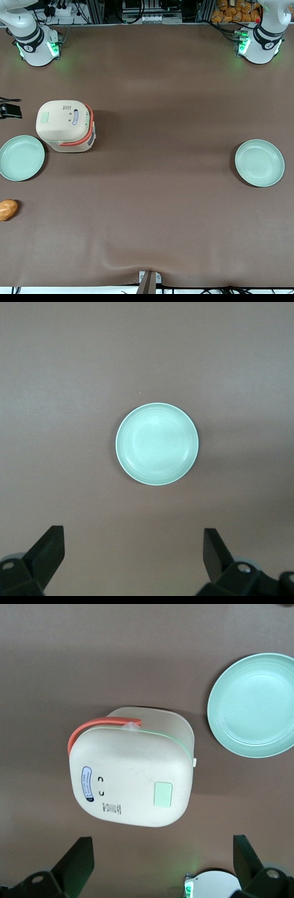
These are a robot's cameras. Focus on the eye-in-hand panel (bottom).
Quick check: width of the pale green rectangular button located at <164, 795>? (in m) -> approx. 0.026 meters
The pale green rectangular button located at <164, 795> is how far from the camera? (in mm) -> approx. 352 millimeters
